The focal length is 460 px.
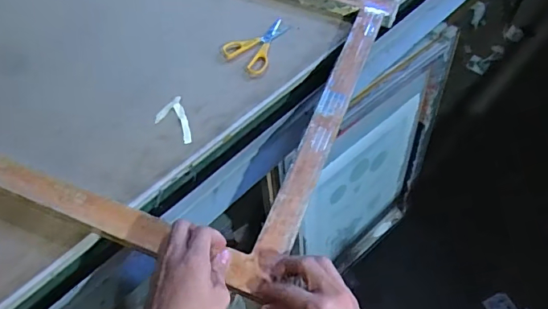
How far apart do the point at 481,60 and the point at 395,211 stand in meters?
0.85

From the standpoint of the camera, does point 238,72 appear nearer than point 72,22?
Yes

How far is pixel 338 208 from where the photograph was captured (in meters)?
1.16

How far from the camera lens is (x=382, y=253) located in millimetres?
1476

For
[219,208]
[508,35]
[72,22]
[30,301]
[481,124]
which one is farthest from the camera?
[508,35]

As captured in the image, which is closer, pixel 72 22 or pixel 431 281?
pixel 72 22

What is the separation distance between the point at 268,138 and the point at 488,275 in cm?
113.8

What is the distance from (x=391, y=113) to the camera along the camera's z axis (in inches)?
41.04

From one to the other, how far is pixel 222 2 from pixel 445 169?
1.08 metres

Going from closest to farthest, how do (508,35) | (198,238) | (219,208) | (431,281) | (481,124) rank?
(198,238)
(219,208)
(431,281)
(481,124)
(508,35)

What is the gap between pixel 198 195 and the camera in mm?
617

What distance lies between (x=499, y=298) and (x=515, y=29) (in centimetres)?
112.4

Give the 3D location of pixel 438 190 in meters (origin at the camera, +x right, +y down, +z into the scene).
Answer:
(0.552, 0.120, 1.545)

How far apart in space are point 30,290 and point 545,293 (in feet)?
4.70

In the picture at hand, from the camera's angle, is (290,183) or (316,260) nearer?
(316,260)

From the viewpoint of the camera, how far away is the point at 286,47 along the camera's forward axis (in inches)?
28.54

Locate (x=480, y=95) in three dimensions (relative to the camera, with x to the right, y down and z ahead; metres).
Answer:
(0.801, -0.229, 1.788)

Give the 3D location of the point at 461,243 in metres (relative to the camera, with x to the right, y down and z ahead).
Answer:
(0.617, 0.292, 1.514)

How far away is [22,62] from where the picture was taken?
2.317ft

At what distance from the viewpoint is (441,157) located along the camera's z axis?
62.07 inches

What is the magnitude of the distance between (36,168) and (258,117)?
0.971 ft

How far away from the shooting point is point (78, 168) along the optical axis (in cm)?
58.8

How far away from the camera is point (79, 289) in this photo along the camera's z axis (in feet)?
1.75
